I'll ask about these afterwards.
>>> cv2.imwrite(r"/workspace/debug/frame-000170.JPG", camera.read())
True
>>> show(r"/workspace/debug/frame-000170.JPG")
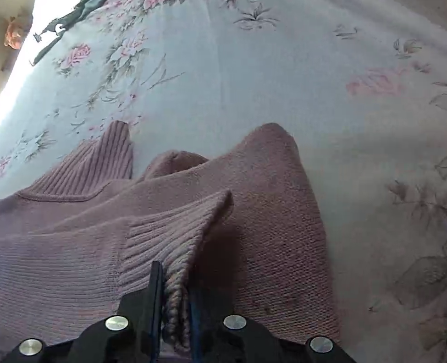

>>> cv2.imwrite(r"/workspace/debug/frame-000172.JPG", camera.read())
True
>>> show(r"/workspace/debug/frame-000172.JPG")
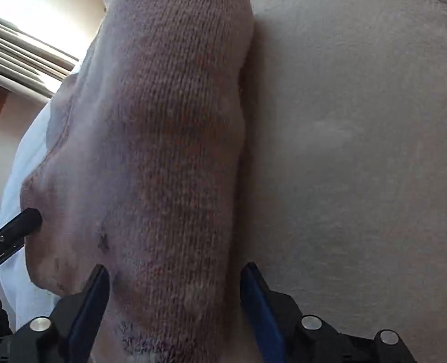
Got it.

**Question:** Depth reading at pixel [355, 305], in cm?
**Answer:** 8.7

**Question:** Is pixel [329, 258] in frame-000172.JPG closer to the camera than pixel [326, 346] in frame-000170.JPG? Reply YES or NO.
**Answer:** NO

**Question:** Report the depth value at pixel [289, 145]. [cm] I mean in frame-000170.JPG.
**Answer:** 17.8

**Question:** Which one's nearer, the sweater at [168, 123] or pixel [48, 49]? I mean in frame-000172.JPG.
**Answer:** sweater at [168, 123]

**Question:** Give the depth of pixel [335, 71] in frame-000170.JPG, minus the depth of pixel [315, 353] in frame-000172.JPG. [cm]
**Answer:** 25.7

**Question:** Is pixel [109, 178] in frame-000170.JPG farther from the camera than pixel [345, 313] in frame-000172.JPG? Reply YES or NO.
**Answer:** YES

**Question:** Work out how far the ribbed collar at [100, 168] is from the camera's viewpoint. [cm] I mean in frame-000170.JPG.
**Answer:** 33.5

